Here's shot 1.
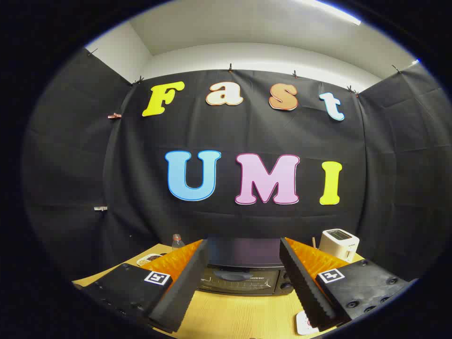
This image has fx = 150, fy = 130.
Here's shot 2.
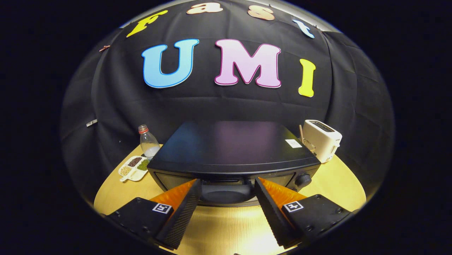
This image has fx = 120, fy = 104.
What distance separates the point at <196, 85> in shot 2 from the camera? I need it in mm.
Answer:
499
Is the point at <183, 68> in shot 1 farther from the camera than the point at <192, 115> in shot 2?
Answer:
Yes.
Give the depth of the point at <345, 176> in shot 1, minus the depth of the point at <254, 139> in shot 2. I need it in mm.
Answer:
524
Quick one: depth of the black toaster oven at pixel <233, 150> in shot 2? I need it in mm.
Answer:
213
